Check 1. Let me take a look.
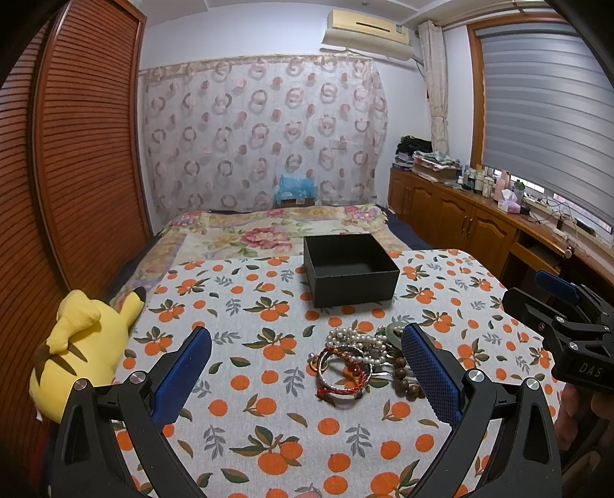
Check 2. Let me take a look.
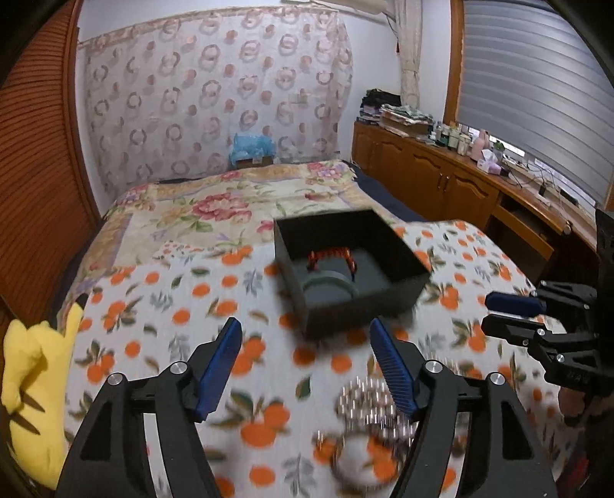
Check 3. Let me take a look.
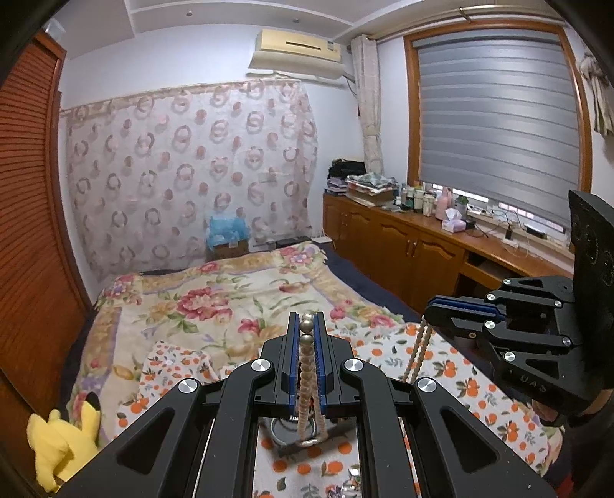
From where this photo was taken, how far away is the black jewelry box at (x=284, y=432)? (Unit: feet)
around 0.9 feet
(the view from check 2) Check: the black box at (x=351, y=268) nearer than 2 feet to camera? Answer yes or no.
yes
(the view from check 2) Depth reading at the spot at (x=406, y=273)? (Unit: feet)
around 0.8 feet
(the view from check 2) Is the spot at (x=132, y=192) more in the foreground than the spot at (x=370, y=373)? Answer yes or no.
no
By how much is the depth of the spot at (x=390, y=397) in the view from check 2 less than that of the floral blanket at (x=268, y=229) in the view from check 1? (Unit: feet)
3.8 feet
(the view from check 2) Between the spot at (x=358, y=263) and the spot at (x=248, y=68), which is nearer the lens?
the spot at (x=358, y=263)
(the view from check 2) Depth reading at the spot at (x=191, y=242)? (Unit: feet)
around 2.5 feet
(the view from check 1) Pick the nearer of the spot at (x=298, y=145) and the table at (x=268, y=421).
the table at (x=268, y=421)
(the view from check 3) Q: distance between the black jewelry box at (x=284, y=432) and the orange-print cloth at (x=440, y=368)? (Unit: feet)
around 1.1 feet
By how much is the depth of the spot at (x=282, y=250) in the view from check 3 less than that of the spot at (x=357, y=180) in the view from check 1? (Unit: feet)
2.1 feet
